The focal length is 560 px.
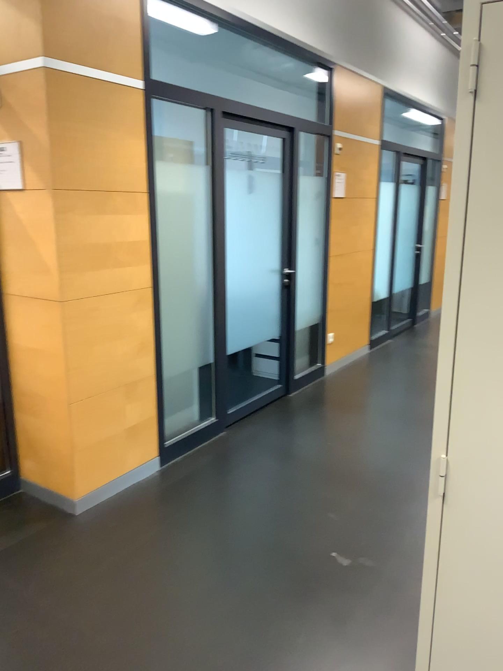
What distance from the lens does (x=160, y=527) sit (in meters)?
2.65

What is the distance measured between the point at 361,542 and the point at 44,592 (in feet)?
4.46

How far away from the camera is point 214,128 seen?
3395 millimetres

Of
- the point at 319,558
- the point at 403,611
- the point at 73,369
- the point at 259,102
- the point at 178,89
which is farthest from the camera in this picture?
the point at 259,102

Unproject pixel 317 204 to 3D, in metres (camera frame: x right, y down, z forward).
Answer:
(0.54, -1.00, 4.51)

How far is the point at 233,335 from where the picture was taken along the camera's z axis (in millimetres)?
4227

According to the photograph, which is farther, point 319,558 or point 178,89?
point 178,89

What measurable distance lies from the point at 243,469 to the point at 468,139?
2548mm

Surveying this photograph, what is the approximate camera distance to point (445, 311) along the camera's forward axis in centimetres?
115

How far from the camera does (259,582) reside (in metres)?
2.26

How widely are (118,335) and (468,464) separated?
2117mm

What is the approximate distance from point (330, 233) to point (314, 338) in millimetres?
917

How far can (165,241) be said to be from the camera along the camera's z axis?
332cm

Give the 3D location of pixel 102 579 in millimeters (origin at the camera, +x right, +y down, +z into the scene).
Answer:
(-606, 1026, 2281)

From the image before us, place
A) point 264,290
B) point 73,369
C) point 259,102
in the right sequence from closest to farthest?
1. point 73,369
2. point 259,102
3. point 264,290

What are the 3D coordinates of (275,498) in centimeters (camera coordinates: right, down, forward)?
(13, 89, 293)

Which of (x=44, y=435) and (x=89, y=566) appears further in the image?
(x=44, y=435)

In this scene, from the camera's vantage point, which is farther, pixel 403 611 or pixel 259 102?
pixel 259 102

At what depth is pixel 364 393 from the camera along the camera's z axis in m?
4.51

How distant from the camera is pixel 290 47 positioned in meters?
4.03

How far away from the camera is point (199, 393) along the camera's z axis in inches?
145

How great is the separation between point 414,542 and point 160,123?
260 cm

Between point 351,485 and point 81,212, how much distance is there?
78.7 inches
